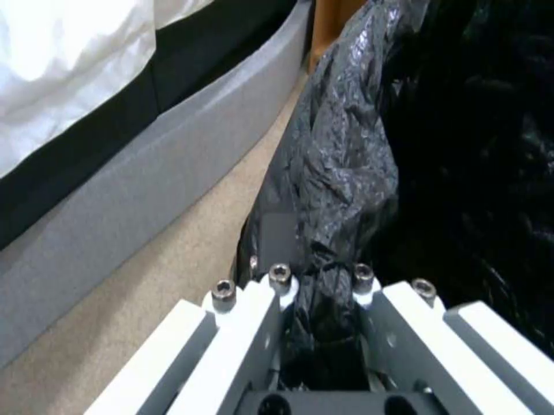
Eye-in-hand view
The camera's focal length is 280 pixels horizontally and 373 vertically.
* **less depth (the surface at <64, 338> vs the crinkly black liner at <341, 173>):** crinkly black liner at <341, 173>
